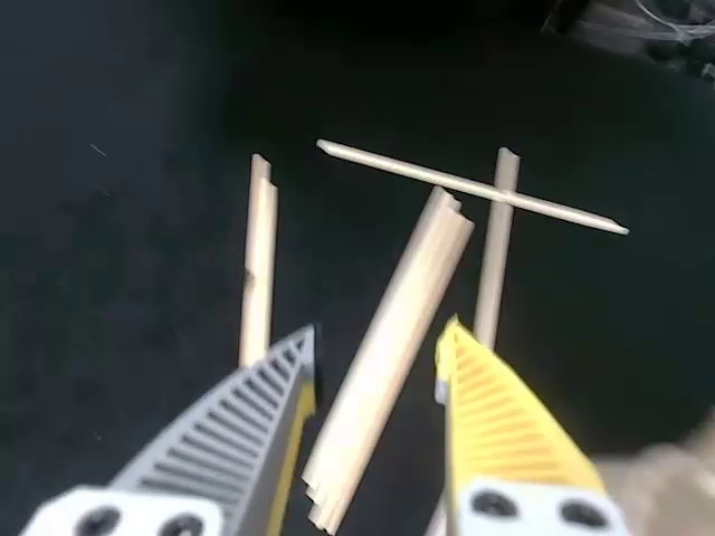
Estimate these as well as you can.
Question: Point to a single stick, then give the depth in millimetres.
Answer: (x=259, y=256), 308 millimetres

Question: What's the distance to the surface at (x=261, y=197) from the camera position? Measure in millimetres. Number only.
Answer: 323

